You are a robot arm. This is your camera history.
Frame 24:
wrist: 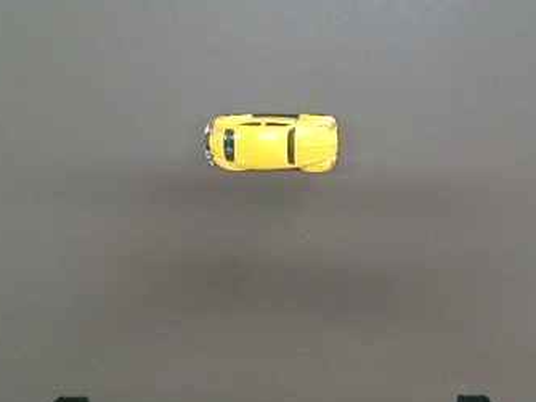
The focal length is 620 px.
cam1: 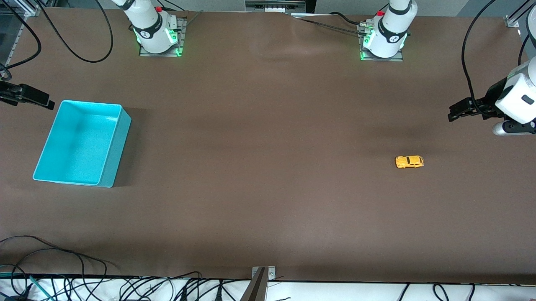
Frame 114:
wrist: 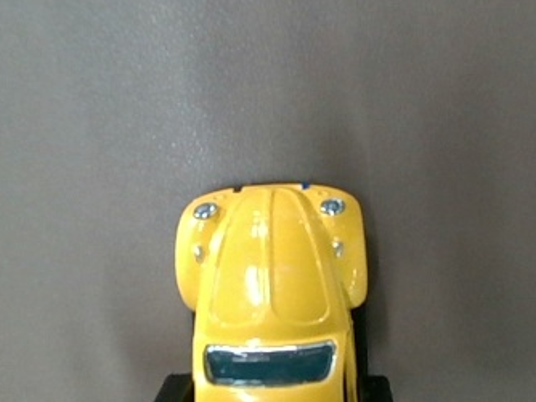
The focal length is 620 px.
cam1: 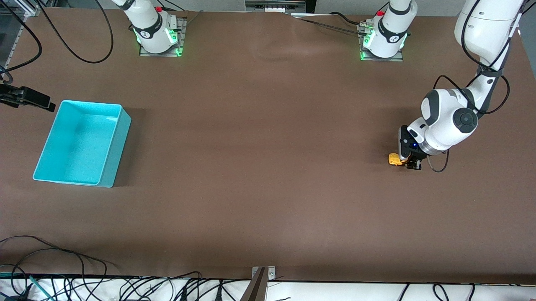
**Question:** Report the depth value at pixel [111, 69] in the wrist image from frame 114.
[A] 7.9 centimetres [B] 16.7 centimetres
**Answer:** [B] 16.7 centimetres

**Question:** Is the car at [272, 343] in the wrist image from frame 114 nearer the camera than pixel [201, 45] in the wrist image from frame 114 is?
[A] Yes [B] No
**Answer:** [A] Yes

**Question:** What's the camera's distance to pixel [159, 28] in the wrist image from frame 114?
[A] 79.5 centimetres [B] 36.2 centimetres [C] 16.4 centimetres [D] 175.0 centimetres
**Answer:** [C] 16.4 centimetres

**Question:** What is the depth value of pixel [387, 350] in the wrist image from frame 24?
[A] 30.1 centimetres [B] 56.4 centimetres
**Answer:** [B] 56.4 centimetres

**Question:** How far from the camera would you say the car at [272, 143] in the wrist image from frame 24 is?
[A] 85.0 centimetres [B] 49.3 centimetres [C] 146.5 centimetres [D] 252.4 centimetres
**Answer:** [B] 49.3 centimetres

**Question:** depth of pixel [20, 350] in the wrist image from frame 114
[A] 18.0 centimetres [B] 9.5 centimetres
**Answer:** [A] 18.0 centimetres

